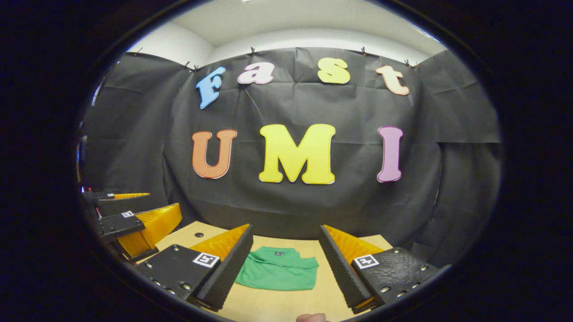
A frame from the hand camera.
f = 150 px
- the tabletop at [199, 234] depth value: 0.561 m.
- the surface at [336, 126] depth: 0.646 m.
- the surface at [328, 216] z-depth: 0.629 m.
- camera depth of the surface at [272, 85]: 0.710 m.
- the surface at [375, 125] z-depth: 0.614 m.
